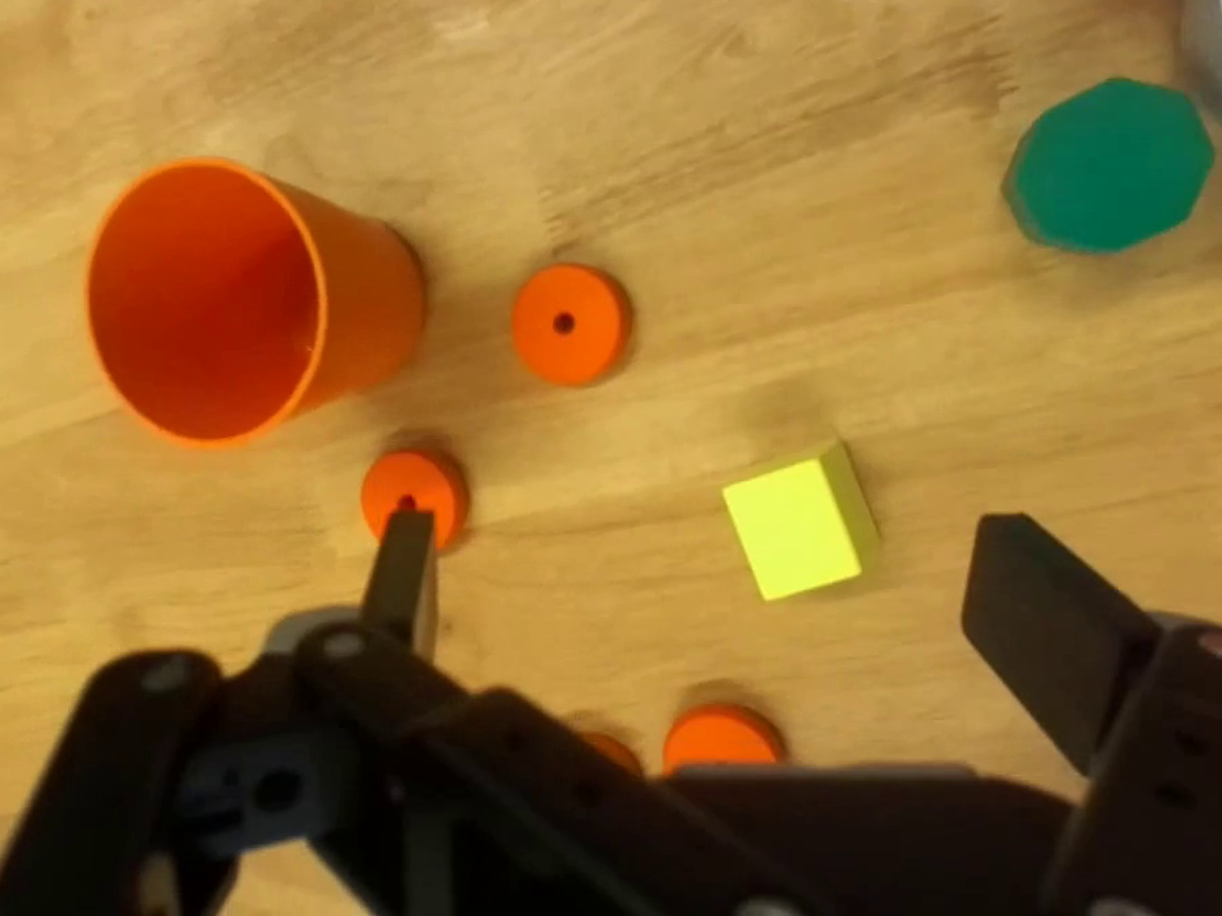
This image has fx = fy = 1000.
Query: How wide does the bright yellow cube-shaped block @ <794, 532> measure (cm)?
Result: 3.9
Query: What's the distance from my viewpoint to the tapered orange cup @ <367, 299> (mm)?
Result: 278
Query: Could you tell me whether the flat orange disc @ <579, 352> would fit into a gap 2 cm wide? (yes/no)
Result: No
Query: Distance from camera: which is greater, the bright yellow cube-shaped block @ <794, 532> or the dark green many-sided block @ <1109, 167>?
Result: bright yellow cube-shaped block
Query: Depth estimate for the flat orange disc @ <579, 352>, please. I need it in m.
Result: 0.306
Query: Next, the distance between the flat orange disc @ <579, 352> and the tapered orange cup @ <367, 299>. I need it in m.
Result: 0.068
